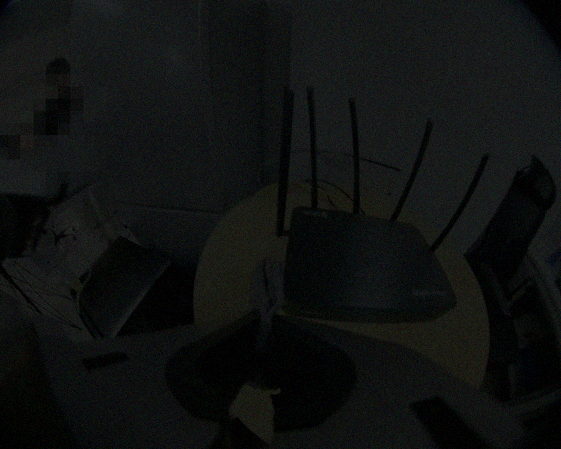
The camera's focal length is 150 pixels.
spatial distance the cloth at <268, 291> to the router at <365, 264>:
0.139 m
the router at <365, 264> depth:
0.183 m
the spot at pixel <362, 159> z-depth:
0.463 m
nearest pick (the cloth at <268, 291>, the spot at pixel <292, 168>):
The cloth at <268, 291>
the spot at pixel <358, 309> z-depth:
0.140 m
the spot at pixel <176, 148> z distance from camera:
0.284 m
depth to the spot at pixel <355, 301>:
0.145 m
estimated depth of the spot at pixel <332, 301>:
0.145 m
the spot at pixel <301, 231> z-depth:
0.226 m
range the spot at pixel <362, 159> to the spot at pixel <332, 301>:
0.482 m
